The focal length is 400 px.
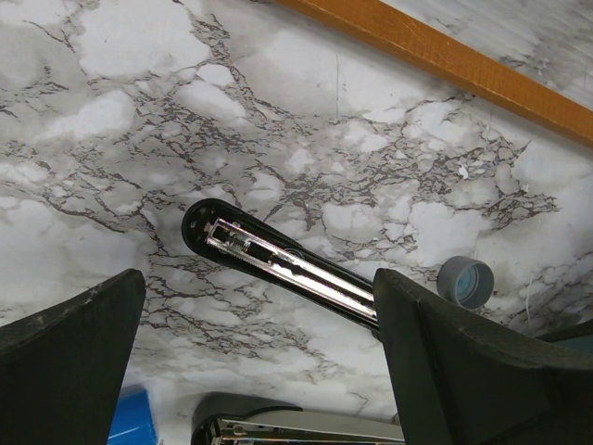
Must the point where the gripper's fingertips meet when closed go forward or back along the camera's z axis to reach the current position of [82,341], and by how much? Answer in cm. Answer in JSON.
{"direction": "back", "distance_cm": 5.1}

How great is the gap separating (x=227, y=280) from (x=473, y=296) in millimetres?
159

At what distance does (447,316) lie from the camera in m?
0.099

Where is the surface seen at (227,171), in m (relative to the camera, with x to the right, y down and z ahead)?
(-0.036, -0.027, 0.207)

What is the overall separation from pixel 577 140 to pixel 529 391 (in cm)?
25.9

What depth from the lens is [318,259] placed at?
8.57 inches

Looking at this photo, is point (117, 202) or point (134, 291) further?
point (117, 202)

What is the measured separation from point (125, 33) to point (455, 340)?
18.6 cm

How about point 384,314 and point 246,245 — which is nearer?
point 384,314

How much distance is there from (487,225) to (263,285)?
158mm

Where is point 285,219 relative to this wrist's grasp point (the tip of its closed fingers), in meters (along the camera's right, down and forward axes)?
(0.007, -0.022, 0.074)

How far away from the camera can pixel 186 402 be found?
8.51 inches

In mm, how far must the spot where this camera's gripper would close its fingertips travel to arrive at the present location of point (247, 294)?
75

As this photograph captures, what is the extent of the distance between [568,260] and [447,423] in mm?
274

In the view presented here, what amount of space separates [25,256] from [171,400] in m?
0.105

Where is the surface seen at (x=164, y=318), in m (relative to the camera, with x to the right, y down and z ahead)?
(-0.069, 0.050, 0.206)

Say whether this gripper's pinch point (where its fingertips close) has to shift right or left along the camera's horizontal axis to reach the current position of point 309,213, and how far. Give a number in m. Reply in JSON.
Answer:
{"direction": "right", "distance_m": 0.020}

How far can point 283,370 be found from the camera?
23.4 centimetres

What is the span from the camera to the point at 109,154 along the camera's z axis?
18.6 centimetres

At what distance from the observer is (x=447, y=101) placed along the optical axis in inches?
9.79

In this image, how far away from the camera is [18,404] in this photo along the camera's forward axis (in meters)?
0.072

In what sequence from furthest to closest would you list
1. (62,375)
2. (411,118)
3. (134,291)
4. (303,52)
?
(411,118) → (303,52) → (134,291) → (62,375)

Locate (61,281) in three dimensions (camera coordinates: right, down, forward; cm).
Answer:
(-11.2, 2.8, 18.6)

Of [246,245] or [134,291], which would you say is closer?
[134,291]

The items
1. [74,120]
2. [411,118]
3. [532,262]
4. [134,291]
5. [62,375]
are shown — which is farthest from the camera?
[532,262]

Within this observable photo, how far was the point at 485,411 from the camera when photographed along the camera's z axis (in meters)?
0.075

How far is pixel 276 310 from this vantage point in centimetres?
22.7
